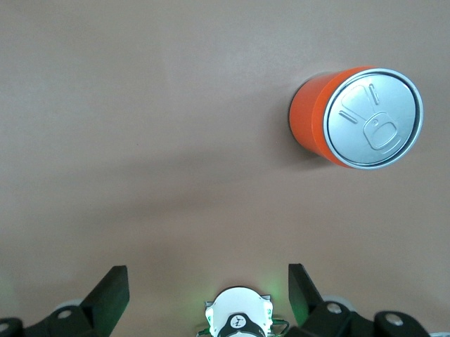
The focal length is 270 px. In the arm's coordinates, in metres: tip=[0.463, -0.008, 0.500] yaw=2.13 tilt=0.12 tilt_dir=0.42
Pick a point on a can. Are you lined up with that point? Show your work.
Can: at (355, 116)
Where the gripper would land: (223, 145)
Offset right in the image: about 0.218 m
Offset up in the image: about 0.076 m
Image right, in the arm's axes = (cos(yaw), sin(yaw)) = (cos(2.13), sin(2.13)) = (-0.531, 0.848)
Image up, in the arm's axes = (-sin(yaw), cos(yaw)) = (-0.848, -0.531)
Move = offset right * image right + offset up * image up = 0.218 * (-0.531, 0.848) + 0.076 * (-0.848, -0.531) = (-0.180, 0.145) m
Goal = tip + move = (0.463, -0.008) + (-0.180, 0.145) = (0.283, 0.137) m
Distance to move = sqrt((-0.180)^2 + 0.145^2) = 0.231 m
Lined up (within 0.02 m)? 0.231 >= 0.02, so no
